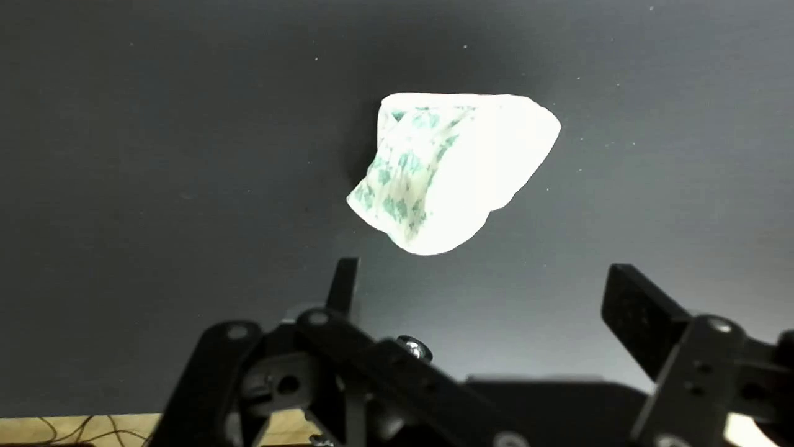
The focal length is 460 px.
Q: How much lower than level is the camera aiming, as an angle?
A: ~55 degrees
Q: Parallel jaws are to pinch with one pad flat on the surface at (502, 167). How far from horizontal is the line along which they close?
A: ~38 degrees
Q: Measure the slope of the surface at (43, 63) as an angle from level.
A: ~0 degrees
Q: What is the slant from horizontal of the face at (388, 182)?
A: ~51 degrees
